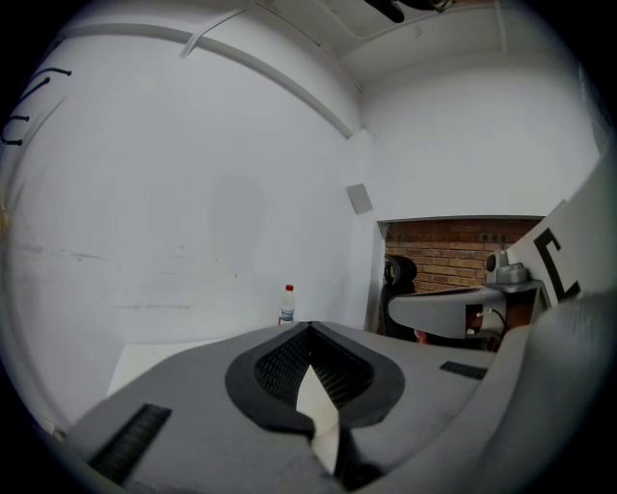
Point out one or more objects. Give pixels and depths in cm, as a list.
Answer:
- red cap (289, 288): 60.5 cm

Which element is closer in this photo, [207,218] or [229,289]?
[207,218]

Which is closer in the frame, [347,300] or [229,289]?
[229,289]

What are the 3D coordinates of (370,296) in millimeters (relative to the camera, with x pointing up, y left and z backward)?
(-380, -464, -1013)

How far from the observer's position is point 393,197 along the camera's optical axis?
0.96m

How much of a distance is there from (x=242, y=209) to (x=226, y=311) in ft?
1.37

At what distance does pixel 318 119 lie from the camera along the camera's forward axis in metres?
0.85

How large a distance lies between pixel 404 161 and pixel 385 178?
0.20m

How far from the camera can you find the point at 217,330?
18.83 inches

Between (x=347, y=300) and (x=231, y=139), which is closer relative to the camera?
(x=231, y=139)

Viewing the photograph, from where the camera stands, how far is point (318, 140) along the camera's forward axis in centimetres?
85.1

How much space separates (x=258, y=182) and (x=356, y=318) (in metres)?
1.11

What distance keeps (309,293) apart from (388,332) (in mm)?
454

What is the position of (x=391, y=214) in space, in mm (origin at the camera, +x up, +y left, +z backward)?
(233, -609, -973)

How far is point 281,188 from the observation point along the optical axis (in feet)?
2.23

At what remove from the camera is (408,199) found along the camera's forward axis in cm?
88.8

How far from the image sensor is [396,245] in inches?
42.47

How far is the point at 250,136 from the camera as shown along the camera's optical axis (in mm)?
549
